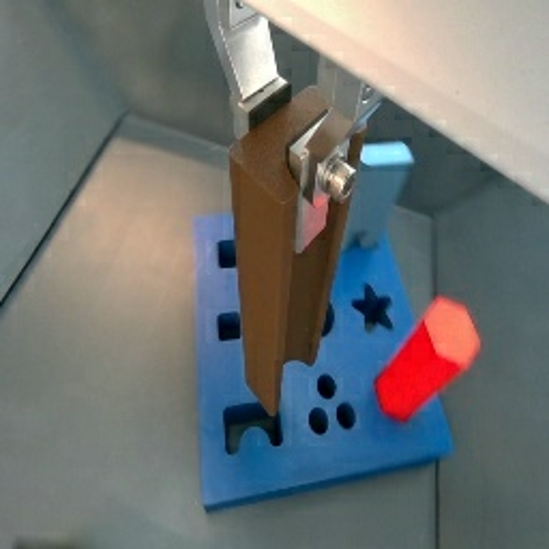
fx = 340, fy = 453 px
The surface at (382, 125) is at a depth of 44.1 cm.
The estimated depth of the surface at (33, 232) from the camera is 40.6 cm.
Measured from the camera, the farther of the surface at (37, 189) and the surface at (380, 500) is the surface at (37, 189).
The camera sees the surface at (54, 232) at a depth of 42.3 cm.
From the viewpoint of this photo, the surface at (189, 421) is 34.4 cm away.
